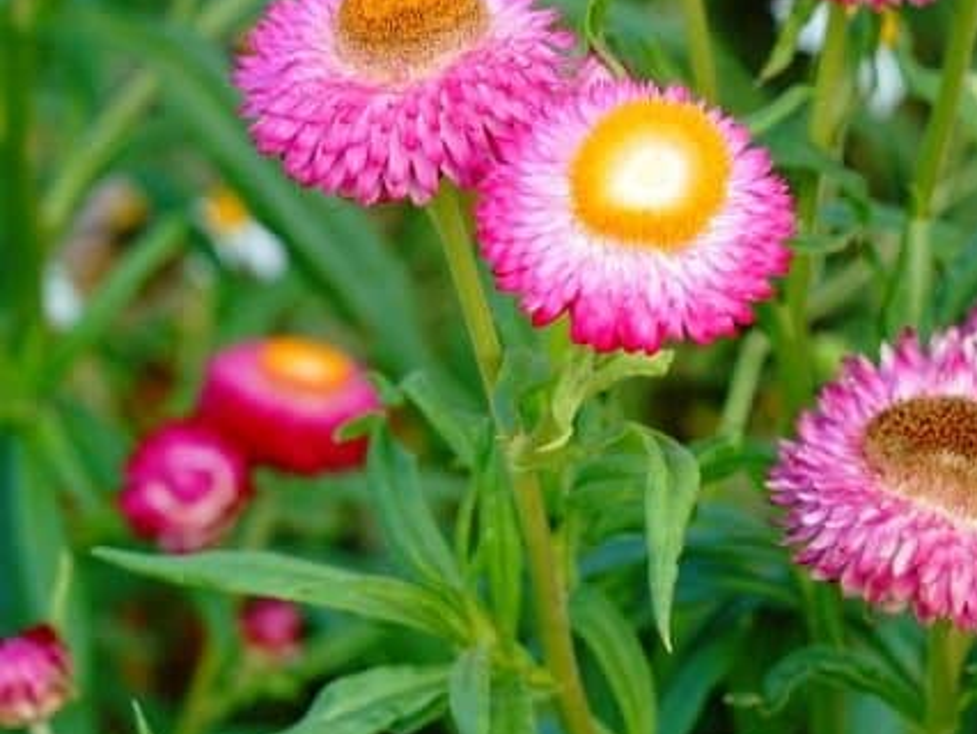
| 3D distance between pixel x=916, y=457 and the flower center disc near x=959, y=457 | 5 mm |
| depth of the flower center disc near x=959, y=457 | 534 mm |
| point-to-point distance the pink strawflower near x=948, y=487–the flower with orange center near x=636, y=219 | 54 mm |
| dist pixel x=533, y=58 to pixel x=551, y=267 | 31 mm |
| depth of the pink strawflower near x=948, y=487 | 533 mm |
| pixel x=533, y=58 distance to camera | 530 mm |
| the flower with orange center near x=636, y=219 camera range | 511 mm |
